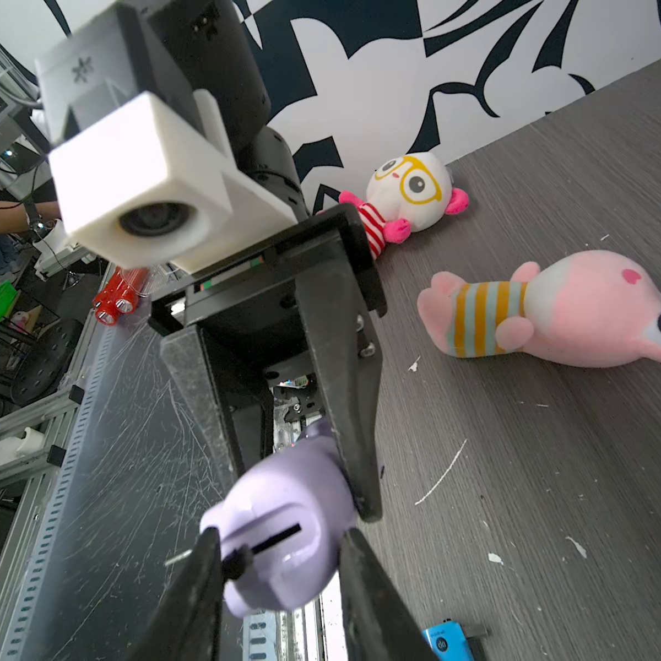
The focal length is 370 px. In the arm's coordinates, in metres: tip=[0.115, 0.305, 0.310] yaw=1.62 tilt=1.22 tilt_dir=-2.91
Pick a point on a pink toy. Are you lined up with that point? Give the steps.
Pink toy: at (586, 313)
Spot straight below the gripper: (293, 545)
Offset right in the image ≈ 0.163 m
Offset up in the image ≈ 0.184 m
Image right, in the arm's axes = (cos(yaw), sin(yaw)) = (cos(1.62), sin(1.62)) = (-0.049, 0.999)
Image up, in the arm's axes = (-sin(yaw), cos(yaw)) = (-0.999, -0.049)
Move = offset right × image right + offset up × image up = 0.163 × (-0.049, 0.999) + 0.184 × (-0.999, -0.049) = (-0.192, 0.154) m
Goal = tip + move = (0.115, 0.305) + (-0.192, 0.154) = (-0.077, 0.459) m
Length of the move = √((-0.192)² + 0.154²) = 0.246 m
Lined up (within 0.02 m)? 0.246 ≥ 0.02, so no
